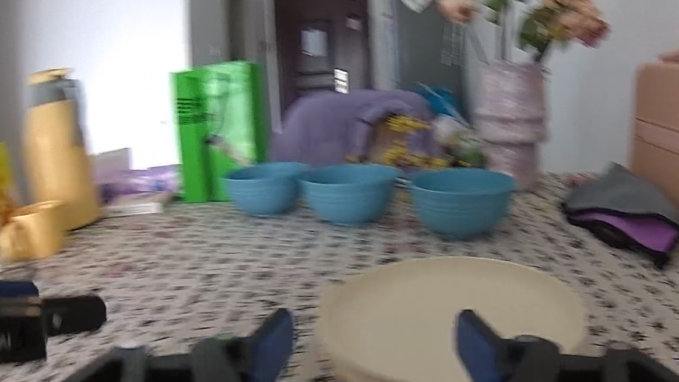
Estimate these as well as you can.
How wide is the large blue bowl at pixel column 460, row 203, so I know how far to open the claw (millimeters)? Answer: 124 millimeters
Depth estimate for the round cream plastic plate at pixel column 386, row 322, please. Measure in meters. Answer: 0.375 meters
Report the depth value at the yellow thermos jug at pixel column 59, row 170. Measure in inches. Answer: 26.1 inches
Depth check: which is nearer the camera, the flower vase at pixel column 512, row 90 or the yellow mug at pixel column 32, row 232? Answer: the yellow mug
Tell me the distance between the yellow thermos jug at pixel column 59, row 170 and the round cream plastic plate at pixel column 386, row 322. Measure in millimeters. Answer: 703 millimeters
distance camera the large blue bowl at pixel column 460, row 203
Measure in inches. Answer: 20.8 inches
